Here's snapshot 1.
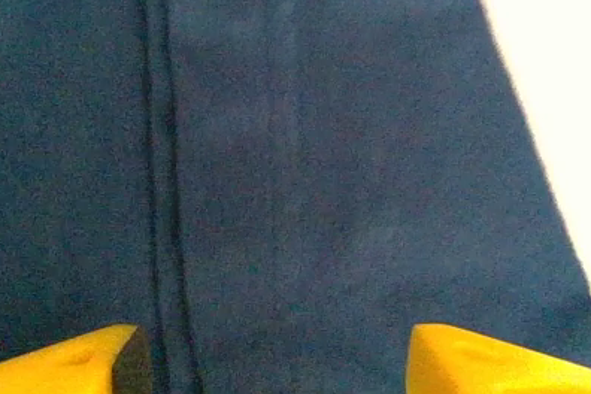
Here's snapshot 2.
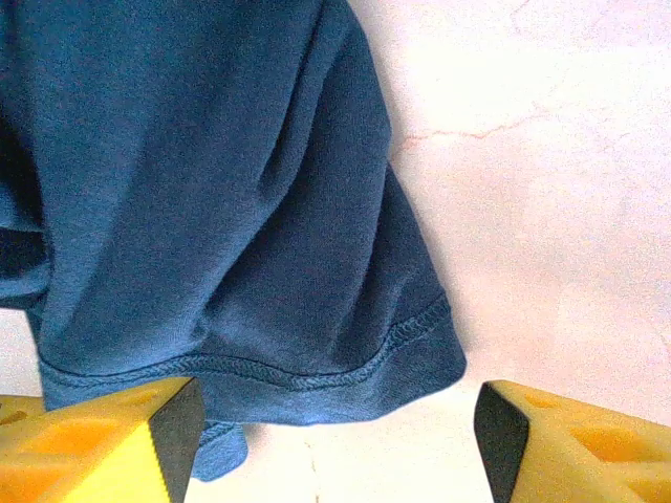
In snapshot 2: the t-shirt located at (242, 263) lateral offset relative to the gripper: 3 cm left
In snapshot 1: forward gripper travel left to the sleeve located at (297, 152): 3 cm
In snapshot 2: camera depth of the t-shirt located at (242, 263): 12 cm
